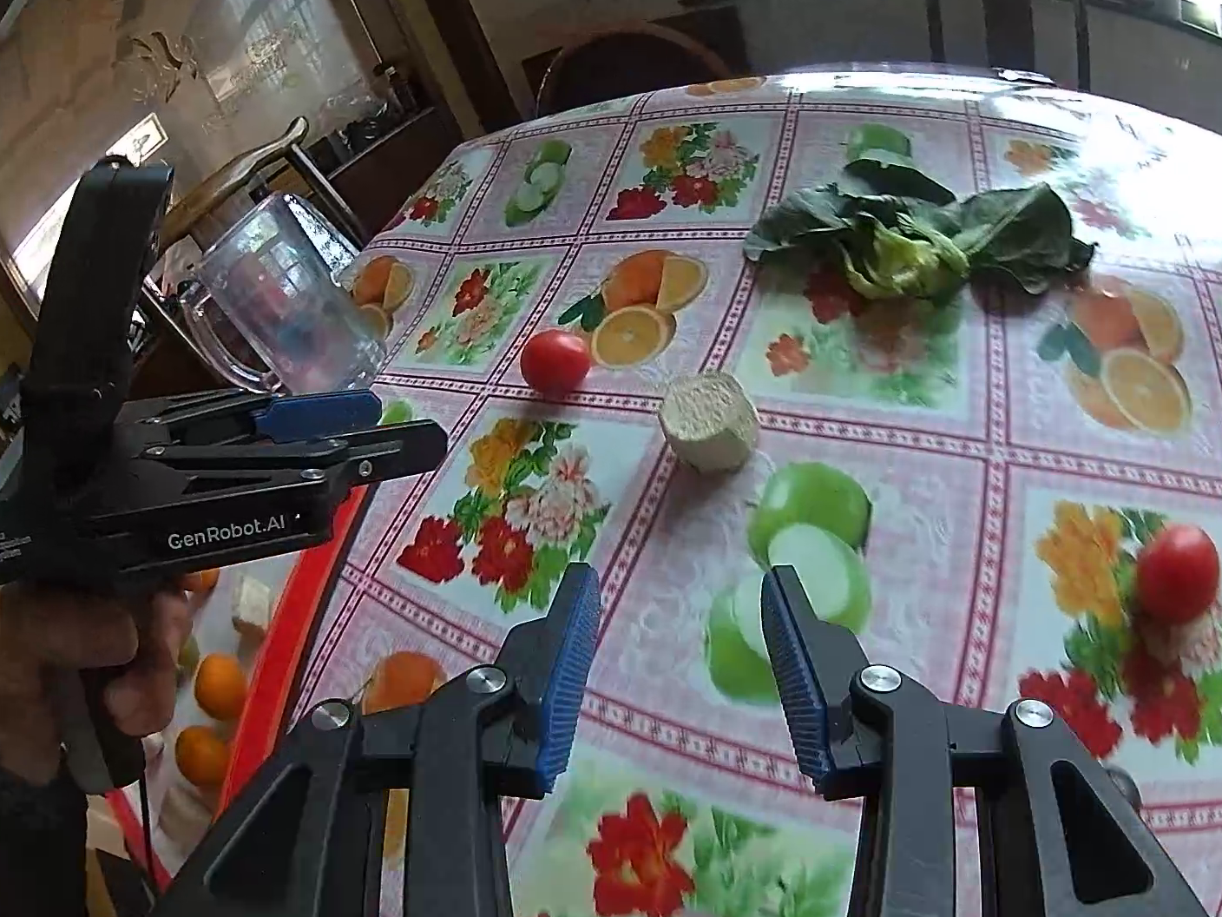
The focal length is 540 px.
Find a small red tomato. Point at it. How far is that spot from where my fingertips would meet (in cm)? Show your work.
Where the fingertips would meet: pixel (678, 587), depth ≈ 12.9 cm
Small red tomato: pixel (556, 362), depth ≈ 24.2 cm
Forward = object depth − fingertip depth = 24.2 − 12.9 = 11.3 cm
Right of the fingertips ≈ -5.6 cm
Down from the fingertips ≈ -7.3 cm
Distance = √(forward² + right² + down²) = √(11.3² + (-5.6)² + (-7.3)²) = 14.6 cm
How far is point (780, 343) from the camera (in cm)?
23.5
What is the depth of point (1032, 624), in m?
0.132
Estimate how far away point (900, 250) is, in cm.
20.7
